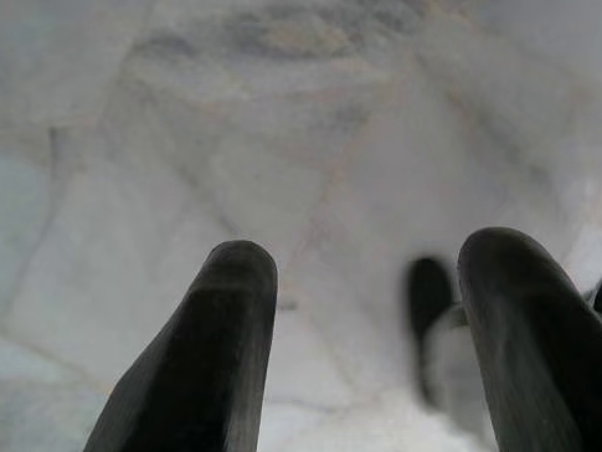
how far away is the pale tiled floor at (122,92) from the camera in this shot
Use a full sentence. Seen from the camera, the pale tiled floor at (122,92) lies at a depth of 680 mm.
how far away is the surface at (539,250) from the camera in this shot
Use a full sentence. Seen from the camera, the surface at (539,250) lies at a depth of 94 mm.
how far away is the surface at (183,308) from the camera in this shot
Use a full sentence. Seen from the camera, the surface at (183,308) lies at a depth of 75 mm.
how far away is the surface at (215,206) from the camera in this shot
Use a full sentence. Seen from the camera, the surface at (215,206) lies at a depth of 668 mm.
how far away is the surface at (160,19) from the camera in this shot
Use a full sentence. Seen from the camera, the surface at (160,19) lies at a depth of 677 mm.
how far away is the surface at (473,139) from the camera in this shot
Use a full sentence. Seen from the camera, the surface at (473,139) lies at a depth of 636 mm.
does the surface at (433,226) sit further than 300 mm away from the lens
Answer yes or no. Yes.
